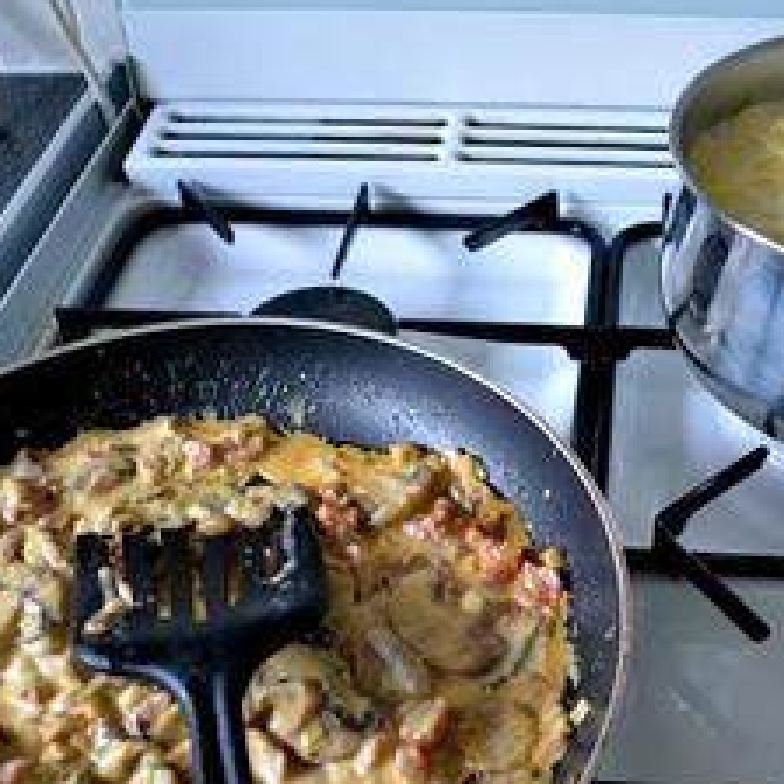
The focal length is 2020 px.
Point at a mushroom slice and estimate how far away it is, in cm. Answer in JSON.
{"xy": [309, 705], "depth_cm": 63.1}
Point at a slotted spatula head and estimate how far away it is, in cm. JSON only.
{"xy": [194, 596], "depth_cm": 63.3}
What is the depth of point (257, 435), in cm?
73.3
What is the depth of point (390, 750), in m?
0.626
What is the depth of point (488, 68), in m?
0.852
